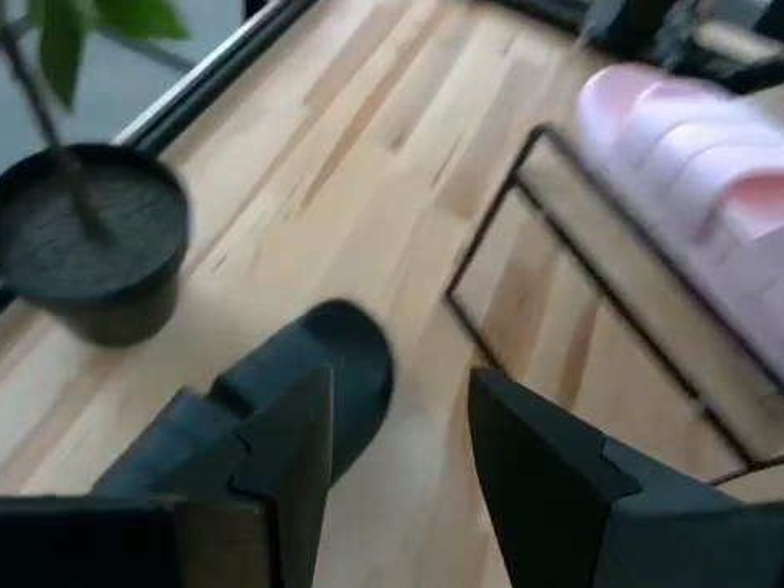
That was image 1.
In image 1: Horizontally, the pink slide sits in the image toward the right.
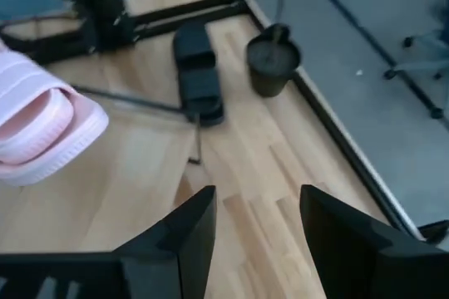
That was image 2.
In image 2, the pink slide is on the left.
